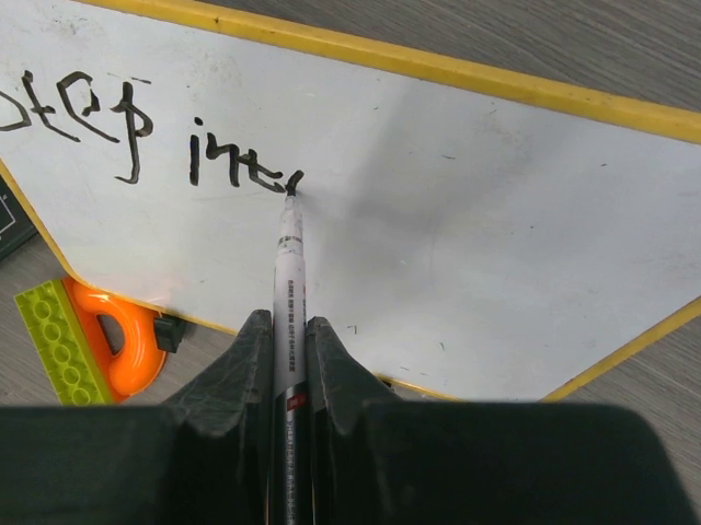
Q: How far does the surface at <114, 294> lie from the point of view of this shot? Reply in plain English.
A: Close to 29.9 cm.
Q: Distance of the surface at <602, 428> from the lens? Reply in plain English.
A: Somewhere near 3.6 cm.
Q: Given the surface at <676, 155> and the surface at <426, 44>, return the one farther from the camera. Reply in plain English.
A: The surface at <426, 44> is further away.
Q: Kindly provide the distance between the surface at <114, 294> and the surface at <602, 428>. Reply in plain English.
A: 31.6 cm or so.
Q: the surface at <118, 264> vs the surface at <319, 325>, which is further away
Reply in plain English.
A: The surface at <118, 264> is the farther one.
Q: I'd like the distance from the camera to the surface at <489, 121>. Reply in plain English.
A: 13.2 cm from the camera.
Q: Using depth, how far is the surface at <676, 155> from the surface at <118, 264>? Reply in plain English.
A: Around 25.3 cm, point to point.
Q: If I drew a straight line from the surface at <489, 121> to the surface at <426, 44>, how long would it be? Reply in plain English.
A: That's roughly 19.4 cm.
